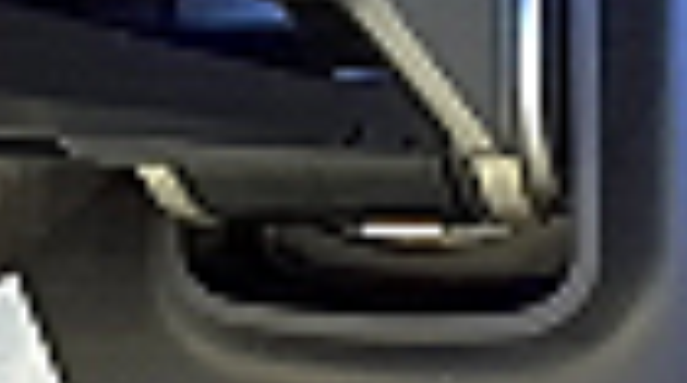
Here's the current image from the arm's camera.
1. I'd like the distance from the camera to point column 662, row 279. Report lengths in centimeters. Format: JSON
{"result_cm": 35.2}
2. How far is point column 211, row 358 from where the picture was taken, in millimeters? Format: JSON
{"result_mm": 456}
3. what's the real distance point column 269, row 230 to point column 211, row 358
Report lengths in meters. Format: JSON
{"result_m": 0.072}
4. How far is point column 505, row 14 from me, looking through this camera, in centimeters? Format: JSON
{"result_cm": 30.3}
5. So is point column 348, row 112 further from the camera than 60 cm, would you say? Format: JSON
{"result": false}
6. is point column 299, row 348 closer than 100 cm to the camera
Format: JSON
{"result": true}
